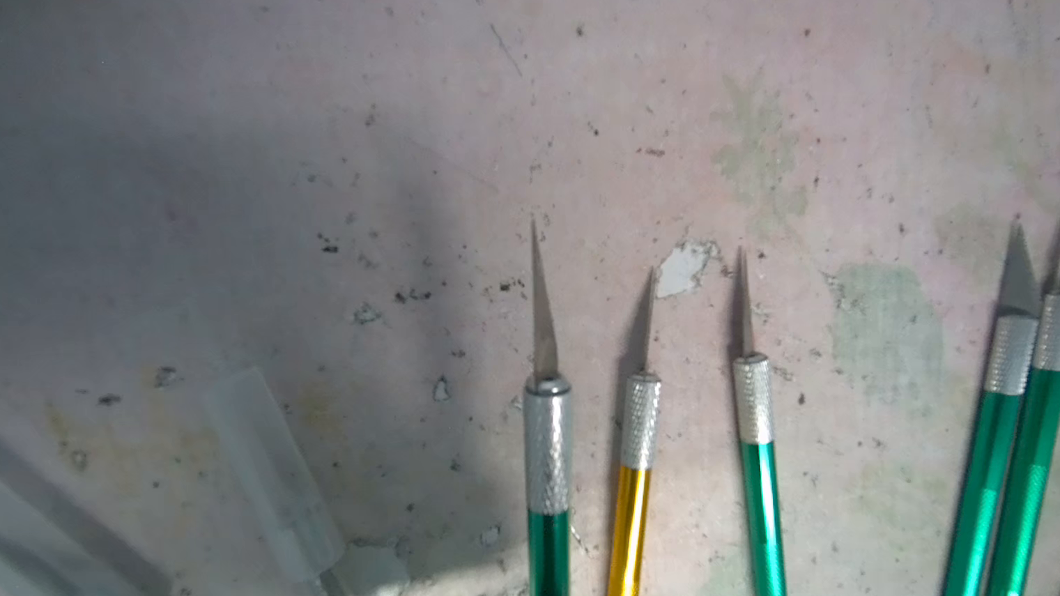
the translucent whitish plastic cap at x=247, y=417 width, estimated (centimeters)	1.3
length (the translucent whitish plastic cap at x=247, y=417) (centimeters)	4.1
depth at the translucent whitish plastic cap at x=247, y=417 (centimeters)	9.3
